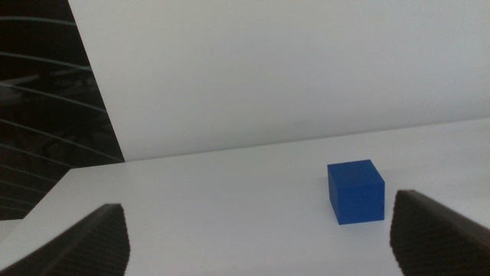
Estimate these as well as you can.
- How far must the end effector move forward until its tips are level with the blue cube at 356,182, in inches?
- About 9.0 in, forward only.
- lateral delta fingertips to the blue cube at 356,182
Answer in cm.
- Something like 11.5 cm to the right.
